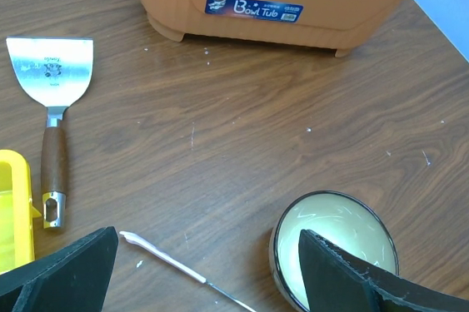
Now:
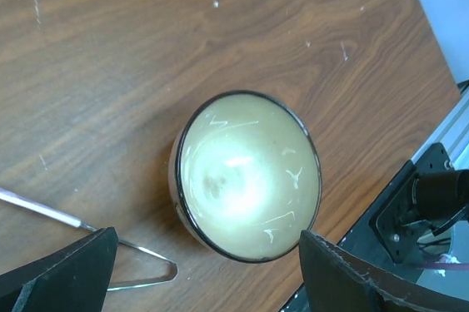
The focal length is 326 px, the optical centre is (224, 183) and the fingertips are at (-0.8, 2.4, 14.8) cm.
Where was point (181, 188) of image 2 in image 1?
[278, 260]
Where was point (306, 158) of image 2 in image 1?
[381, 241]
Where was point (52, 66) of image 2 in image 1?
[197, 176]
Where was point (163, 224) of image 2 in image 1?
[264, 290]
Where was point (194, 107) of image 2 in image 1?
[289, 203]
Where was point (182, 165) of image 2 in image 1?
[279, 244]
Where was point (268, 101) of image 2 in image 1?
[346, 199]
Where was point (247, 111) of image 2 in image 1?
[329, 206]
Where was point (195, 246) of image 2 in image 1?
out of view
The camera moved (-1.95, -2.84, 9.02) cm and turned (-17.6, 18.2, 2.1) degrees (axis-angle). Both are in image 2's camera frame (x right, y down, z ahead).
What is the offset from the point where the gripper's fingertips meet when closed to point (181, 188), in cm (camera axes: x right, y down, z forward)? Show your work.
In image 1: (278, 260)
Lens distortion: small
Without the rotation = (278, 260) rotated by (17.6, -18.2, -2.1) degrees = (174, 157)
Shift in y = 157 - 188 = -31 px
Pixels from centre = 157 - 183 = -26 px
Depth = (focal length * move down - pixels from centre * move ahead) / shift = (326 * (-2.84) - (-26) * 9.02) / (-31) = (-925.84 - (-234.52)) / (-31) = -691.32 / (-31) = 22.3 cm
Right of the camera = (x - centre x) * depth / focal length = (181 - 224) * 22.3 / 326 = -2.9 cm
Down from the camera = (y - centre y) * depth / focal length = (188 - 183) * 22.3 / 326 = 0.3 cm
Offset = (right, down, depth) - fingertips = (-2.9, 0.3, 22.3) - (-0.8, 2.4, 14.8) = (-2.1, -2.1, 7.5) cm
Between the fingers? no
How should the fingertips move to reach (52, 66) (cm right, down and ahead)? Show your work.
In image 1: (197, 176)
Lens distortion: small, but the parallax is too slight for a reliable depth
Estimated depth ≈ 24.3 cm
Right of the camera ≈ -13.0 cm
Down from the camera ≈ -8.8 cm
Offset = (right, down, depth) - fingertips = (-13.0, -8.8, 24.3) - (-0.8, 2.4, 14.8) = (-12.2, -11.2, 9.5) cm
Between the fingers? no
